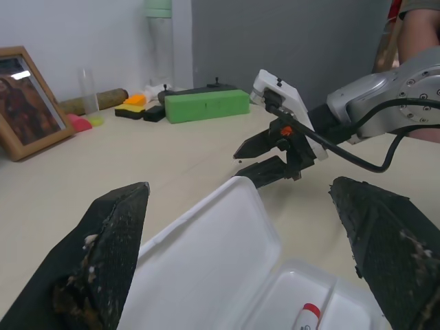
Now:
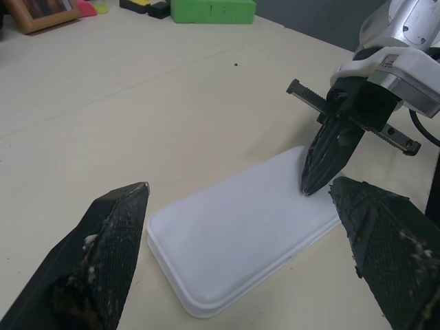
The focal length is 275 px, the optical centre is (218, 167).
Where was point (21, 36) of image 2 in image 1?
[11, 164]
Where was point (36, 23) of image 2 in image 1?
[27, 149]
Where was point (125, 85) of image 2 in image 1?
hidden
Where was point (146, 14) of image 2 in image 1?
[142, 119]
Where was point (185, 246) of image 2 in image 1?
out of view
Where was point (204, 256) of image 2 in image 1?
out of view
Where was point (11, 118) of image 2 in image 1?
out of view
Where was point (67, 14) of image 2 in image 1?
[61, 133]
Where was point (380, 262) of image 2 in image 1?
on the gripper
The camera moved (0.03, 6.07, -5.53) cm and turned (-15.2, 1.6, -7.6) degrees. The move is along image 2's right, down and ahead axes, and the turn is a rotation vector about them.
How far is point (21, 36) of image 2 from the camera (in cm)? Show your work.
Match in image 1: (11, 164)
Lens distortion: small
Without the rotation = (11, 164) rotated by (15.2, -1.6, 7.6) degrees = (-6, 58)
Parallax in x = -6 - 21 = -27 px
Pixels from centre = -6 - 218 = -224 px
Depth = (focal length × move right - pixels from centre × move ahead) / parallax = (275 × 0.03 - (-224) × (-5.53)) / (-27) = (8.25 - 1238.72) / (-27) = -1230.47 / (-27) = 45.6 cm
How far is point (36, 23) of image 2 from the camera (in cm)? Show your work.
Match in image 1: (27, 149)
Lens distortion: small
Without the rotation = (27, 149) rotated by (15.2, -1.6, 7.6) degrees = (11, 43)
Parallax in x = 11 - 36 = -25 px
Pixels from centre = 11 - 218 = -207 px
Depth = (focal length × move right - pixels from centre × move ahead) / parallax = (275 × 0.03 - (-207) × (-5.53)) / (-25) = (8.25 - 1144.71) / (-25) = -1136.46 / (-25) = 45.5 cm
